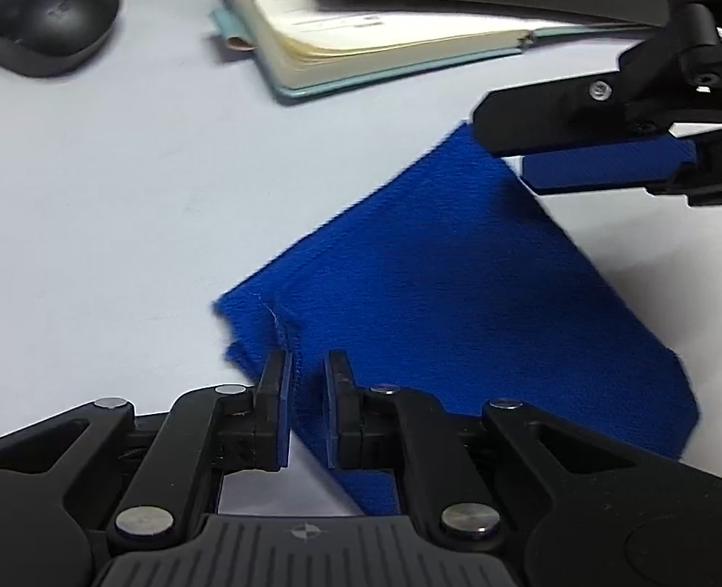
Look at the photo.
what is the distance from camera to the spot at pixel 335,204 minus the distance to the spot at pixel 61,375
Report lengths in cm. 4.8
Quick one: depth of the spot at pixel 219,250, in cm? 21.0
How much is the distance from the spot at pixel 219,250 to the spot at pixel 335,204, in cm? 5.1
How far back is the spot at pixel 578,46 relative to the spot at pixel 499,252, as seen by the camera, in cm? 8.6
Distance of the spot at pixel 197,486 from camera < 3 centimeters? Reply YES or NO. NO
